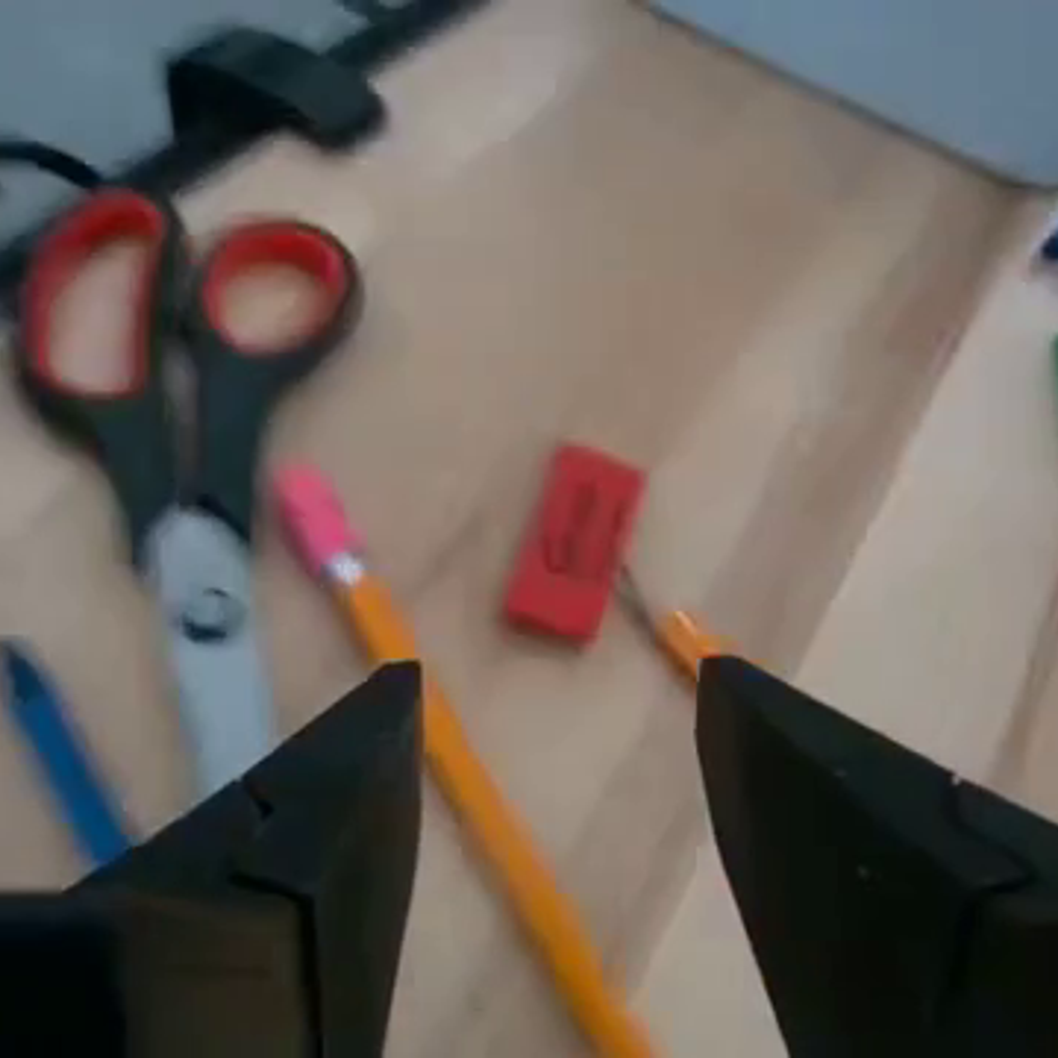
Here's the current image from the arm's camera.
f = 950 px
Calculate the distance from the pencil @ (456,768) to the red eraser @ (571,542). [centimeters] About 5 centimeters apart.
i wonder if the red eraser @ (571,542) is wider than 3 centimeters no
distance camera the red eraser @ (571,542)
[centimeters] About 19 centimeters from the camera.
